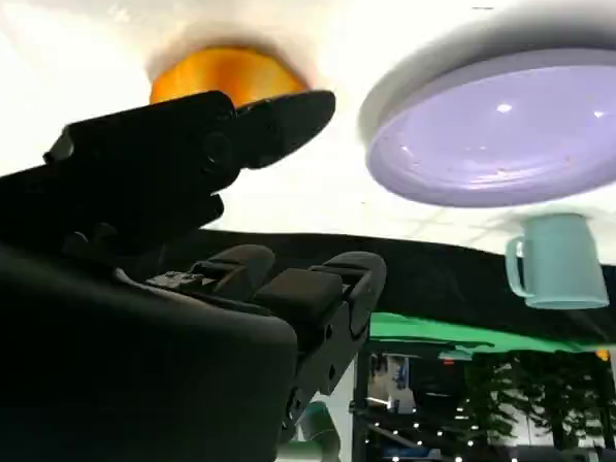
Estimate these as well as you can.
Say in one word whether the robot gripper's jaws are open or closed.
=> Open
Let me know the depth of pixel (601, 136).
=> 28.3 centimeters.
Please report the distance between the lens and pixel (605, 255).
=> 58.5 centimeters.
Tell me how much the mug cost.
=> Can't tell from the photo
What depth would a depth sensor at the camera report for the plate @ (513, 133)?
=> 29.5 centimeters.
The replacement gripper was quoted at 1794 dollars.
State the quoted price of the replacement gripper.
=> 1794 dollars
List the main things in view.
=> Black gripper, lavender plate, light teal mug, orange object
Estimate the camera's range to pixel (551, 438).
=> 388.5 centimeters.
